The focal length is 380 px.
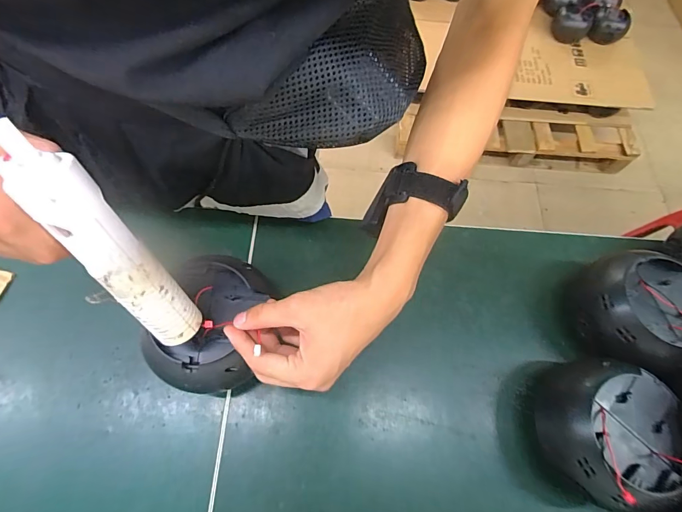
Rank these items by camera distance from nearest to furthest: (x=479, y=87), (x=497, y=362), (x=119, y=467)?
(x=479, y=87) → (x=119, y=467) → (x=497, y=362)

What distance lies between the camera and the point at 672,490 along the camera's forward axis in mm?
327

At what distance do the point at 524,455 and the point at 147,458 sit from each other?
14.79 inches

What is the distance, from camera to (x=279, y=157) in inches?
13.24

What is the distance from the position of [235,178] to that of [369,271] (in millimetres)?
158

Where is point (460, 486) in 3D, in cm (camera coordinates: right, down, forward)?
(11.9, 23.0, 38.6)

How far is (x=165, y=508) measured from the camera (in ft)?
1.206

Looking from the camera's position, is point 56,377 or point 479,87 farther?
point 56,377

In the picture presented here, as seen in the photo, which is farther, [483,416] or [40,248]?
[483,416]

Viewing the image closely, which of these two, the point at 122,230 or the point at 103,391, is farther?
the point at 103,391

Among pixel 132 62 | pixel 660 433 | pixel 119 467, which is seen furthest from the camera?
pixel 119 467

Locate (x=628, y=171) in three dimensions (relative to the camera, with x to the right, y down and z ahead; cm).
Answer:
(117.3, -34.7, 153.7)

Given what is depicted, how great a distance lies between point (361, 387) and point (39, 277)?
0.382 metres

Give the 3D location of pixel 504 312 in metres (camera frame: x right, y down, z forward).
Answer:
(0.198, 0.068, 0.462)

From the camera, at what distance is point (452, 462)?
395 mm

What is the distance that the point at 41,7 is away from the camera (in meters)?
0.191

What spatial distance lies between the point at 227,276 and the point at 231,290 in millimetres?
14

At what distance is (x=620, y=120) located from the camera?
4.709ft

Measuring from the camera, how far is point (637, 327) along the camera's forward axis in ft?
1.216

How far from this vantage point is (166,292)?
0.960 ft

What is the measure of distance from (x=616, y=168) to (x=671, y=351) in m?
1.341

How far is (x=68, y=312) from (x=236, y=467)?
250 millimetres

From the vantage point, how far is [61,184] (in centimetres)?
22.2
